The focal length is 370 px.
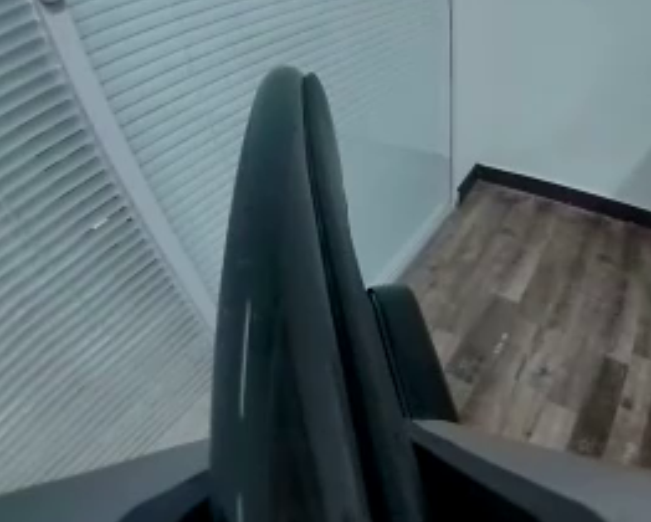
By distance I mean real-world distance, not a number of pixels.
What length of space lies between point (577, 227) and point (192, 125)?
149.2 cm

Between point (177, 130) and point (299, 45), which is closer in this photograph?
point (177, 130)

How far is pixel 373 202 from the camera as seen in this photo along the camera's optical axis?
3.689 ft

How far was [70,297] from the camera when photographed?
54.7cm

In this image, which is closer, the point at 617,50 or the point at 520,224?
the point at 617,50

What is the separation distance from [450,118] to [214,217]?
1.013m

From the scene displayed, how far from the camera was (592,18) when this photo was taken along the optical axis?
92.8 cm

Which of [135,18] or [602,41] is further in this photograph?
[602,41]

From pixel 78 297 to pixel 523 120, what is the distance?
1.573 m

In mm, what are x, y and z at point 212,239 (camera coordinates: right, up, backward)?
(-224, 41, -729)

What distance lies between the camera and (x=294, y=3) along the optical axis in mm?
653

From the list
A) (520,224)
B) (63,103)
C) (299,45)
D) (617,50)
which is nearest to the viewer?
(63,103)

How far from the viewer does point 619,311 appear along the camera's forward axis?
3.472ft

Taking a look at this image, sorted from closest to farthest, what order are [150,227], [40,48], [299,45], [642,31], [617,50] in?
[40,48], [150,227], [299,45], [642,31], [617,50]

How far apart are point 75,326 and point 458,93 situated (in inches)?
53.79

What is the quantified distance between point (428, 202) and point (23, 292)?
1.297 metres

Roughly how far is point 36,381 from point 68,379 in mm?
58

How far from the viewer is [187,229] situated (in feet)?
2.232

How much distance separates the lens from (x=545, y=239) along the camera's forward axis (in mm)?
1360

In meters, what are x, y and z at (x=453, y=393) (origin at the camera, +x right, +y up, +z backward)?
(0.365, -0.389, -1.017)

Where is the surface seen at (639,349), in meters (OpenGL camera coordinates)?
(0.987, -0.293, -0.949)

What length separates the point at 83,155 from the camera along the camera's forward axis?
19.28 inches

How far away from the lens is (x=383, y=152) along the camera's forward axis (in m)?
1.072
